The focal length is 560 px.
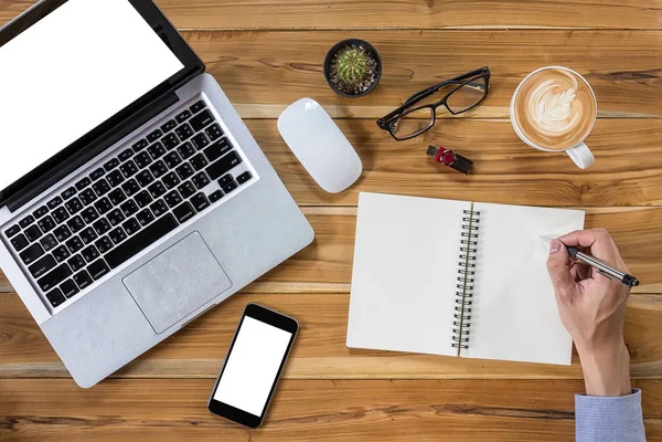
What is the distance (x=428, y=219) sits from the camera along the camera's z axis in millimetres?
886

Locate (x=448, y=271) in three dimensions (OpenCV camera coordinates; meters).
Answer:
(0.18, 0.08, 0.89)

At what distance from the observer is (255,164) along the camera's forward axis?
83 centimetres

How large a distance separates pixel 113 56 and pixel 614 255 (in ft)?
2.52

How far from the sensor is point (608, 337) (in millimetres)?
849

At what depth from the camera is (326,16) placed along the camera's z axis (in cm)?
89

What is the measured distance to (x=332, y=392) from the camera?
901mm

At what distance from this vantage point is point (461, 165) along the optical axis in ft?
2.86

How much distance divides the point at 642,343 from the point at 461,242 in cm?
34

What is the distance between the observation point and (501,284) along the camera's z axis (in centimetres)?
88

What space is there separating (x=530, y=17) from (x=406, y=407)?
65cm

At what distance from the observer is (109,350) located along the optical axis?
0.85 meters

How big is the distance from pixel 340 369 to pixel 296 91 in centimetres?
45

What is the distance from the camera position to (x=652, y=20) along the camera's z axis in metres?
0.89

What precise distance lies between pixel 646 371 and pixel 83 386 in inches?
34.6

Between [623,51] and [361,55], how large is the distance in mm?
421

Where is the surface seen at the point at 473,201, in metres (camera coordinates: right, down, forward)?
(0.23, -0.03, 0.89)

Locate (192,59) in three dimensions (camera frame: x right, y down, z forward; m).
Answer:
(-0.19, -0.23, 0.79)
